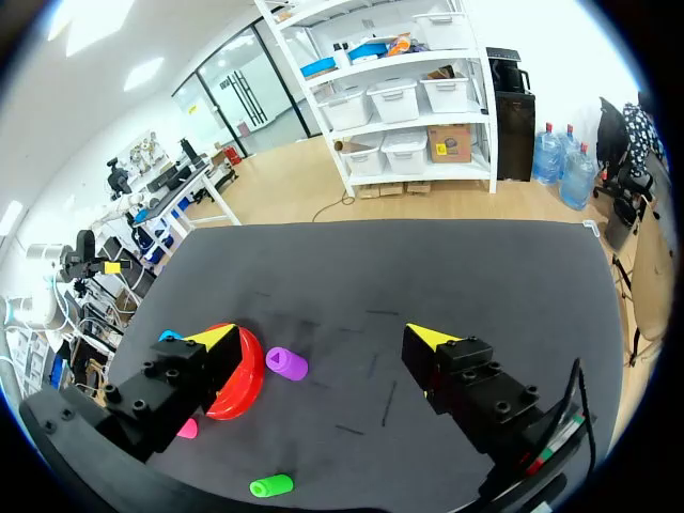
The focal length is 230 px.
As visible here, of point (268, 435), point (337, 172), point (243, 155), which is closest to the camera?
point (268, 435)

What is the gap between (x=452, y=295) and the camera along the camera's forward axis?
26.7 centimetres

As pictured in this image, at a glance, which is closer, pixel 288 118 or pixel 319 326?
pixel 319 326

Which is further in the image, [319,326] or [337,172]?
[337,172]

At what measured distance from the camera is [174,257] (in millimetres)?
685

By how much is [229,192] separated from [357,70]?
276.4cm

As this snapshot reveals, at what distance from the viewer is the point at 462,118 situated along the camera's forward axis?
0.951m

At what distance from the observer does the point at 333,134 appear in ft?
4.498

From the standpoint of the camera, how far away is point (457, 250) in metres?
0.307

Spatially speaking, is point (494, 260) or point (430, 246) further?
point (430, 246)

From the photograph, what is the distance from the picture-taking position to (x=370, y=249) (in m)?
0.378

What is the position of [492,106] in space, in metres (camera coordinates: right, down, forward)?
(0.896, -0.790, 0.807)

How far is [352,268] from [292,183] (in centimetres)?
224.5

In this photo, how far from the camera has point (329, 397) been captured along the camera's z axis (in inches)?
9.40

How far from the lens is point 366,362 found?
25.5cm

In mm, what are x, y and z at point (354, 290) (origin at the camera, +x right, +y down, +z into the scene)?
(38, 61, 336)

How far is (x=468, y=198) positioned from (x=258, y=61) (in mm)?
3436

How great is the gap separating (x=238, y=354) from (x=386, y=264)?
11.12 inches

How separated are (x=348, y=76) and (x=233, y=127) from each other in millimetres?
3153

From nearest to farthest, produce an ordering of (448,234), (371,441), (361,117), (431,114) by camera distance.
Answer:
(371,441)
(448,234)
(431,114)
(361,117)

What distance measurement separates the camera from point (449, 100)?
947 millimetres

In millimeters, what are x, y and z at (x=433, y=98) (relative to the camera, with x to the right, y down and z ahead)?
(595, -864, 979)

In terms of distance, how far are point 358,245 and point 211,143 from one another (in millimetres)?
4897
